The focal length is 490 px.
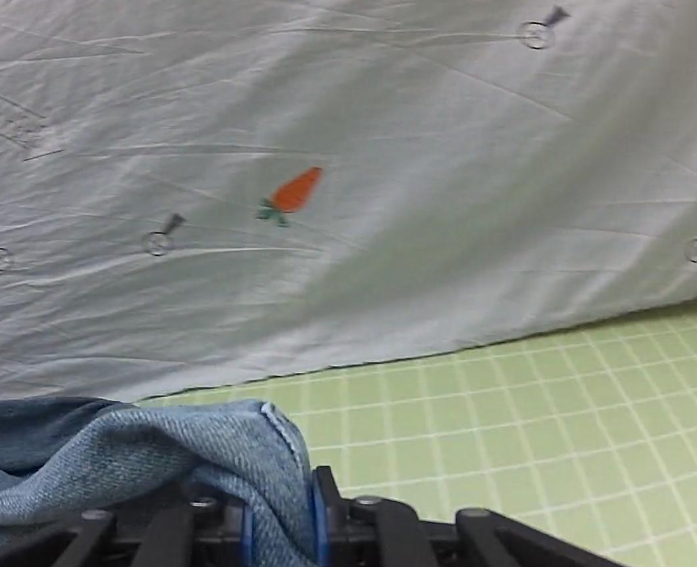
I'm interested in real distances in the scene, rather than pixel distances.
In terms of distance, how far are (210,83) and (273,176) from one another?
0.347 feet

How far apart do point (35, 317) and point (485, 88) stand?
520mm

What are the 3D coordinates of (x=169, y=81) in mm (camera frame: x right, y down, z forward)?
(-155, -188, 402)

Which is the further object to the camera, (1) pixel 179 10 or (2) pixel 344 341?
(2) pixel 344 341

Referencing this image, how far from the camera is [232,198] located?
456mm

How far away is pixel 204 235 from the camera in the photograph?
47.0cm

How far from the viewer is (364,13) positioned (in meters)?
0.381

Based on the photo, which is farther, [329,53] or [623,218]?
[623,218]

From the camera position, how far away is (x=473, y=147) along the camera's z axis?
0.432 metres

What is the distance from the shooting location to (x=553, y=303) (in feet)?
1.586

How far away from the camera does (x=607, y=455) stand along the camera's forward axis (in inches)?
13.89

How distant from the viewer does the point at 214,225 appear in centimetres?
46.6

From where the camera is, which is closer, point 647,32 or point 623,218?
point 647,32

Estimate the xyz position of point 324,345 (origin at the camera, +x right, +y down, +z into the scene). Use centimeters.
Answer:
(-2.4, 6.4, 51.0)

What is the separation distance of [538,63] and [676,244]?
24.0cm

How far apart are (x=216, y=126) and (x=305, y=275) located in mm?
170

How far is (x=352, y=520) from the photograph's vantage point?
92 millimetres
